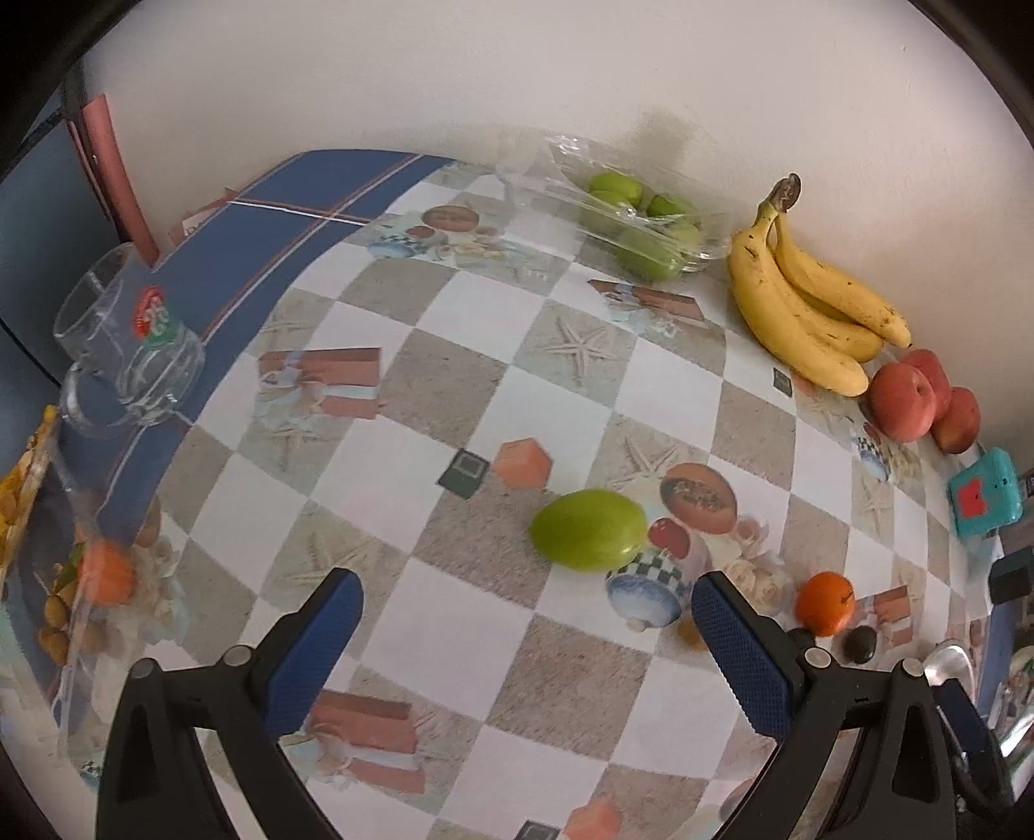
Q: Of the two ends of the x-interval covering the orange seen at 824,599 and the green fruit seen at 590,529, which, right or left, is set by the green fruit seen at 590,529?
A: left
Q: Held up as a printed transparency and seen from its reverse side, which side of the green fruit seen at 590,529 would the orange seen at 824,599 be on, left or right?
A: left
